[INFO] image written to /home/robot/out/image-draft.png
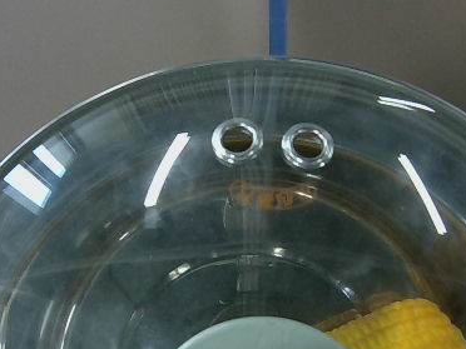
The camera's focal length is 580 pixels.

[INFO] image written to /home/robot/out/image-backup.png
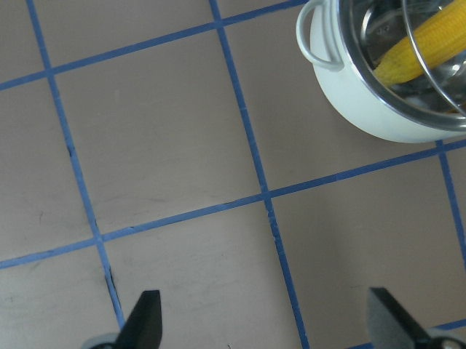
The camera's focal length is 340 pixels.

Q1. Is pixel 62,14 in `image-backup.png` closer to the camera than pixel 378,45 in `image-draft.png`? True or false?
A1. False.

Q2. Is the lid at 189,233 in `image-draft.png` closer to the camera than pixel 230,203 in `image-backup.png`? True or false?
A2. True.

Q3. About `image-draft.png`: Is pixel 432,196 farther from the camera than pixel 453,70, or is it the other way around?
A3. Pixel 453,70.

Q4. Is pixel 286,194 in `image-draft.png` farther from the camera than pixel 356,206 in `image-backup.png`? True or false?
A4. False.

